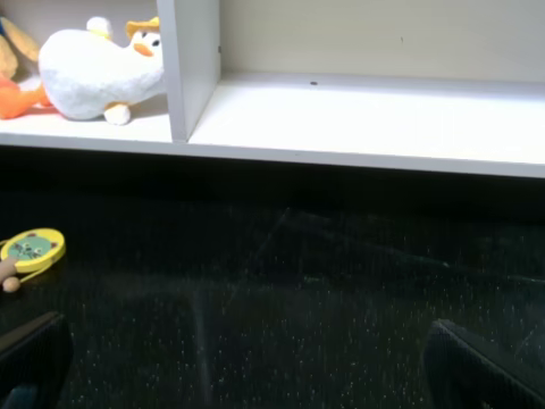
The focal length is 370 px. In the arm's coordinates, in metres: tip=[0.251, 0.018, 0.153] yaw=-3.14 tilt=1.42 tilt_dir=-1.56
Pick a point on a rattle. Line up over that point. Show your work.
Rattle: pixel (34, 250)
Where the gripper would land: below the picture
Gap right in the picture ≈ -0.189 m
Gap up in the picture ≈ 0.166 m
Picture right, in the arm's axes = (cos(yaw), sin(yaw)) = (cos(-3.14), sin(-3.14)) = (-1.000, -0.002)
Picture up, in the arm's axes = (-sin(yaw), cos(yaw)) = (0.002, -1.000)
Move = gap right × picture right + gap up × picture up = -0.189 × (-1.000, -0.002) + 0.166 × (0.002, -1.000) = (0.189, -0.166) m
Target = tip + move = (0.251, 0.018) + (0.189, -0.166) = (0.440, -0.148) m
Distance to move = √(0.189² + (-0.166)²) = 0.252 m
Lined up already (within 0.02 m)? 0.252 ≥ 0.02, so no
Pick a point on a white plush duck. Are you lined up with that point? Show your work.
White plush duck: pixel (102, 77)
Where the gripper would land: below the picture
Gap right in the picture ≈ -0.128 m
Gap up in the picture ≈ 0.247 m
Picture right, in the arm's axes = (cos(yaw), sin(yaw)) = (cos(-3.14), sin(-3.14)) = (-1.000, -0.002)
Picture up, in the arm's axes = (-sin(yaw), cos(yaw)) = (0.002, -1.000)
Move = gap right × picture right + gap up × picture up = -0.128 × (-1.000, -0.002) + 0.247 × (0.002, -1.000) = (0.128, -0.247) m
Target = tip + move = (0.251, 0.018) + (0.128, -0.247) = (0.379, -0.229) m
Distance to move = √(0.128² + (-0.247)²) = 0.278 m
Lined up (within 0.02 m)? 0.278 ≥ 0.02, so no
